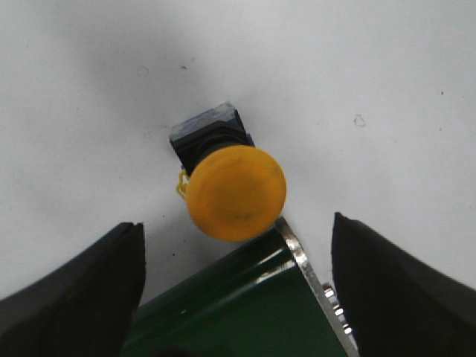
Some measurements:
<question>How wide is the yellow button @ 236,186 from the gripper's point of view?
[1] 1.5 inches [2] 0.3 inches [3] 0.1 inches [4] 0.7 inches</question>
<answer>[1]</answer>
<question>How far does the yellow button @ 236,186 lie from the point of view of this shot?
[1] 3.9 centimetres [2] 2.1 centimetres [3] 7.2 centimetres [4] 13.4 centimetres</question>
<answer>[4]</answer>
